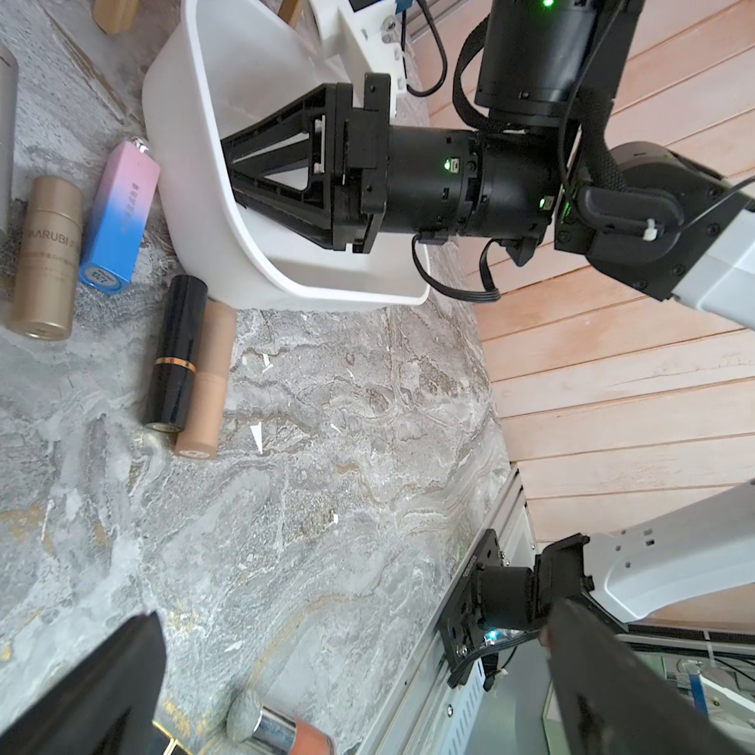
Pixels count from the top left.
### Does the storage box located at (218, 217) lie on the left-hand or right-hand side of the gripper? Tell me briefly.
Going by the photo, left.

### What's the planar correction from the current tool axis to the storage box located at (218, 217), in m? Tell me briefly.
Go 0.065 m left and 0.064 m up.

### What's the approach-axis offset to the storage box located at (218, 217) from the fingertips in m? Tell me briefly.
About 0.152 m along the axis.

